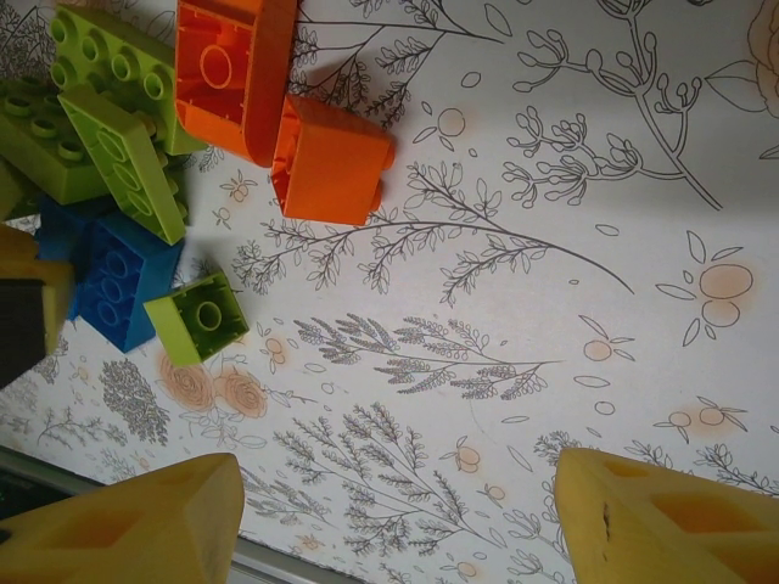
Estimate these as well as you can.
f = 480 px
- If the gripper closed right now aiming at the longer orange lego near x=234, y=43, on which side of the longer orange lego near x=234, y=43, from the camera's view, would the gripper close, right or left?
- right
- Which way, right or left, should a helper shove the longer orange lego near x=234, y=43, as seen by the camera, so the gap between it and the gripper shrinks?
- right
- If the photo were mistakenly rotated 180 degrees and then flipped top-to-bottom, which side of centre would the small lime green brick near x=196, y=321 be on, left or right?
- right
- Viewed upside down, would the longer orange lego near x=234, y=43 look lower in the photo than the small lime green brick near x=196, y=321?
- yes
- In top-left-origin pixel coordinates, would checking whether the y of the small lime green brick near x=196, y=321 exceeds the y of the longer orange lego near x=234, y=43 return true?
- yes
